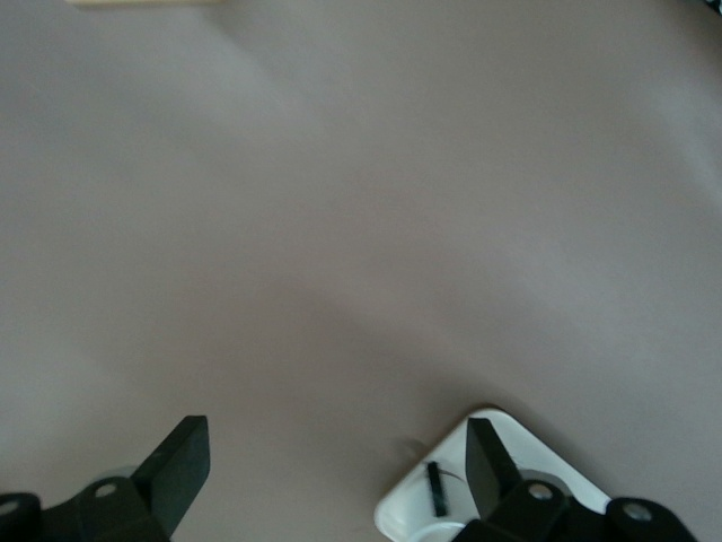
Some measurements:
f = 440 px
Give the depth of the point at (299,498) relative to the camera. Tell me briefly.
Somewhere near 21.6 inches.
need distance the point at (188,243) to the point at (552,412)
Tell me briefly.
~18.1 inches
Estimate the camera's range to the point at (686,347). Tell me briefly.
Its depth is about 19.4 inches.
